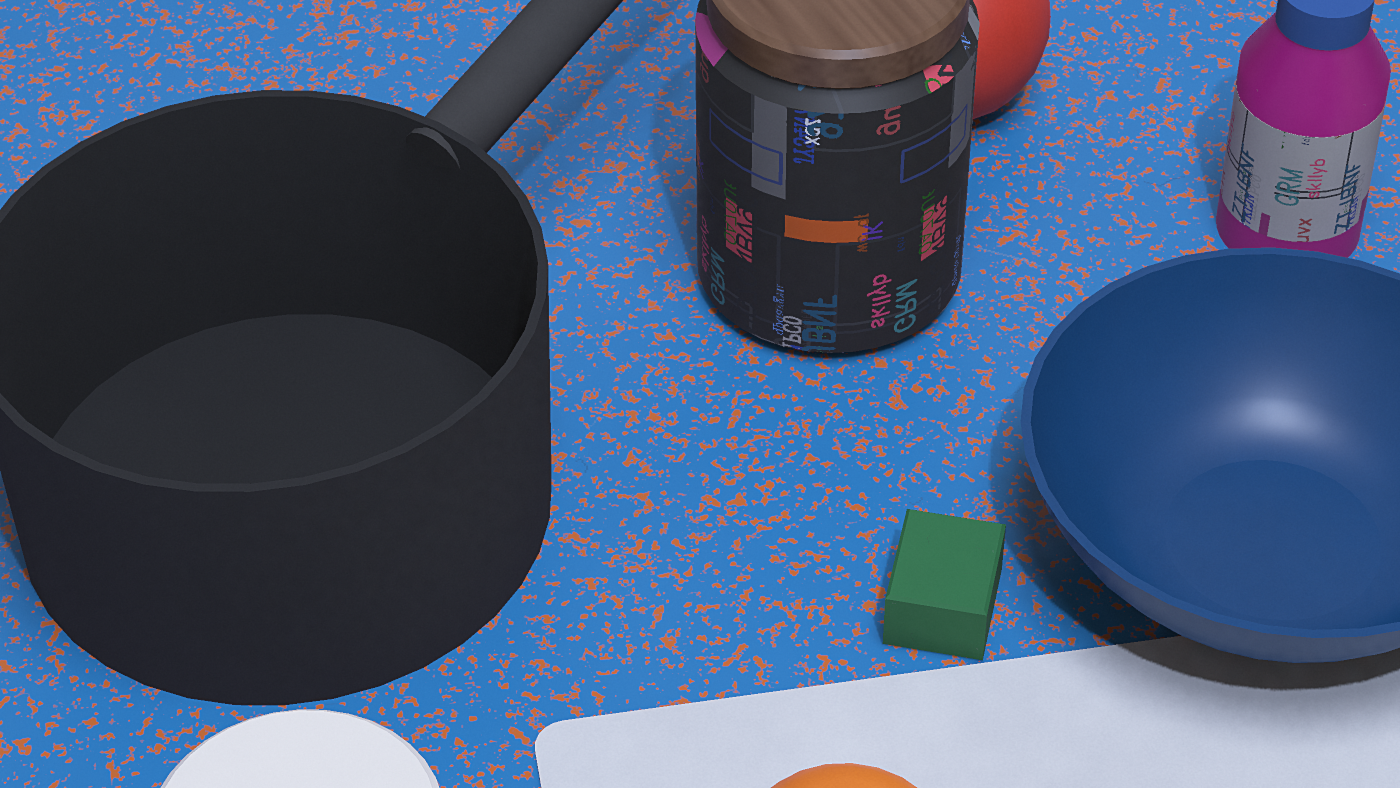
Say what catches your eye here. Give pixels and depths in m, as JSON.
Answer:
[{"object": "block", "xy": [944, 584], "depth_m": 0.950}, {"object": "bowl", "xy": [1232, 448], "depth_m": 1.010}]

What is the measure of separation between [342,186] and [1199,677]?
30.7 cm

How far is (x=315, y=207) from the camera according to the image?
102.6 cm

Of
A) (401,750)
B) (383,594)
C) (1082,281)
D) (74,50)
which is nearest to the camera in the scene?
(401,750)

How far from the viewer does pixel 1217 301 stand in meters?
1.01

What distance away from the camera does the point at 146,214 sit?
1011 millimetres

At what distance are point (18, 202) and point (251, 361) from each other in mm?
110

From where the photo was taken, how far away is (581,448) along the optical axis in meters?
1.02

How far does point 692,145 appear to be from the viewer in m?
1.12

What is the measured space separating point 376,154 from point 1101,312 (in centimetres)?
23.0

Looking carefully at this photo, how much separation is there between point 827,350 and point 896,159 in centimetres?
8.1

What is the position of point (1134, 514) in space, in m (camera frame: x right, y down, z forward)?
(0.133, 0.037, 0.990)

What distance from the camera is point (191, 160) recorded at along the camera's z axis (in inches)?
39.59

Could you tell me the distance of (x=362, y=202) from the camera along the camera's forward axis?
3.350ft

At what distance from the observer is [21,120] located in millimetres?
1134

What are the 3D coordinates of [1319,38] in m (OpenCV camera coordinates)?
(0.195, -0.112, 1.016)

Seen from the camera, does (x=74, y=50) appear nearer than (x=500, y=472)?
No

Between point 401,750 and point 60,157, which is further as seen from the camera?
point 60,157
